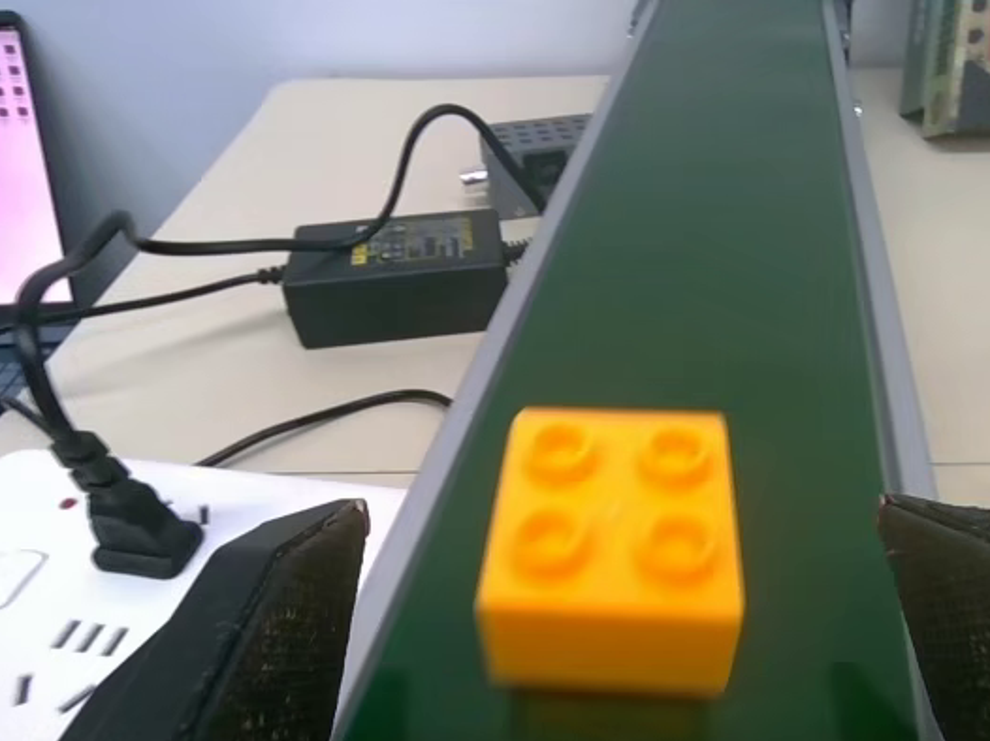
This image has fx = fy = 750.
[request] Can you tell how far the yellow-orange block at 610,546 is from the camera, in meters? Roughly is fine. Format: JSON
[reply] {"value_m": 0.10}
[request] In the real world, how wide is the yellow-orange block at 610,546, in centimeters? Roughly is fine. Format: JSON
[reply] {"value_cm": 3}
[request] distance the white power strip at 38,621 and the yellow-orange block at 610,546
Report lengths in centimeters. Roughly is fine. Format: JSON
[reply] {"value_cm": 17}
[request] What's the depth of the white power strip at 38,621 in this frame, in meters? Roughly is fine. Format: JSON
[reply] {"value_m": 0.19}
